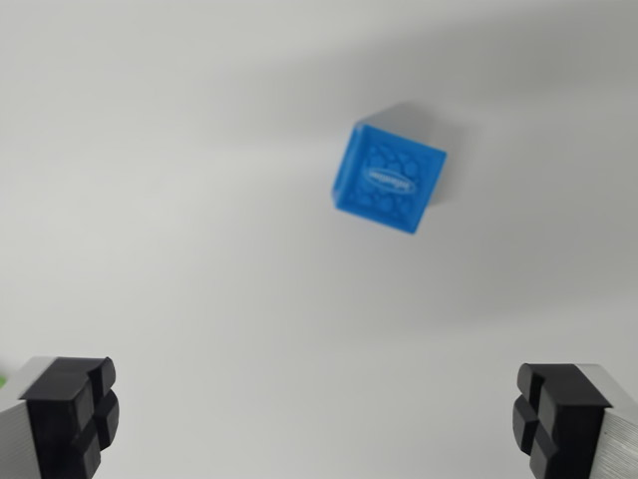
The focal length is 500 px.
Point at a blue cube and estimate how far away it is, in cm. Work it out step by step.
Pixel: (389, 172)
Edge pixels: (372, 219), (402, 136)
Span in pixels = √((402 − 372)² + (219 − 136)²) = 88 px
True span ≈ 5.3 cm
Distance = focal length × true span / span in pixels = 500 × 5.3 / 88 = 30.1 cm
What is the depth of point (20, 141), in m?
0.34
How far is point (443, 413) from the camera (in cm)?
40.3
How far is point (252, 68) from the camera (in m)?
0.34
